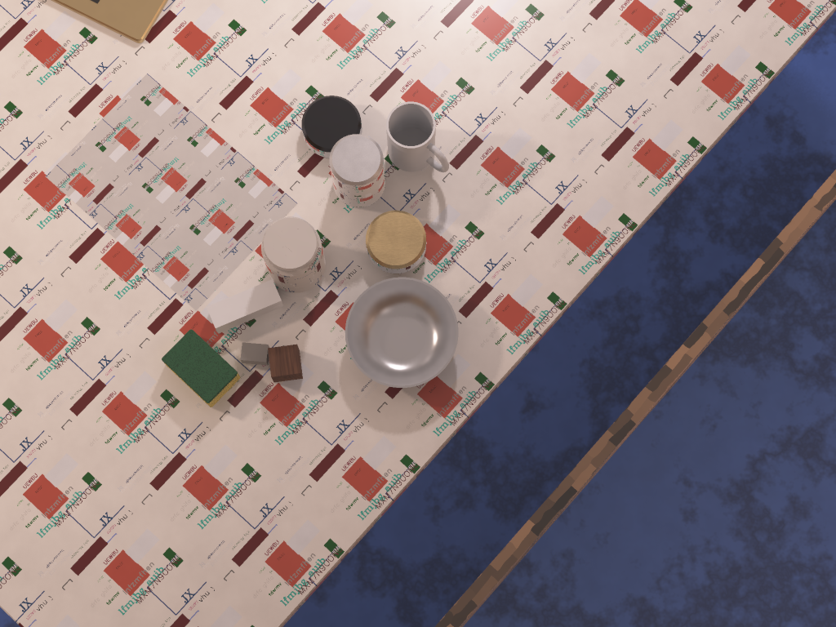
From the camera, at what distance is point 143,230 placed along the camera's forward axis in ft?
7.32

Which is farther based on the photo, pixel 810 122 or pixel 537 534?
pixel 810 122

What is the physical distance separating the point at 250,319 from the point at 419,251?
255 mm

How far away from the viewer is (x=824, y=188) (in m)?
1.84

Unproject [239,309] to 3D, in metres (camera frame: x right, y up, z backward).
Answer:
(-0.246, 0.006, -2.170)

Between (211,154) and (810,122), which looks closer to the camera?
(211,154)

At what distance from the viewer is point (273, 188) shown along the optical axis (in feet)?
7.36

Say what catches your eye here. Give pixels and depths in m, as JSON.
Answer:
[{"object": "mug", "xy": [413, 138], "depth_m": 2.256}]

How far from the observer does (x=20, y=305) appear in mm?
2206

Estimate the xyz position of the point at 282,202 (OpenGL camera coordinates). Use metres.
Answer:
(-0.192, 0.157, -2.239)

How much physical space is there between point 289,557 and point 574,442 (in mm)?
966

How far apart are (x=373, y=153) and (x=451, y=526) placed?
1010 mm

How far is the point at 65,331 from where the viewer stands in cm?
219.8

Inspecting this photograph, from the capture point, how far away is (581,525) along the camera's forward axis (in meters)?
2.93

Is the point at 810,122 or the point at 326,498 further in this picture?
the point at 810,122

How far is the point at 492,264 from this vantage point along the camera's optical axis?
7.277 ft

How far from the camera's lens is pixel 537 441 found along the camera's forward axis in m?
2.97

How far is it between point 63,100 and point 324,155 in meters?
0.39
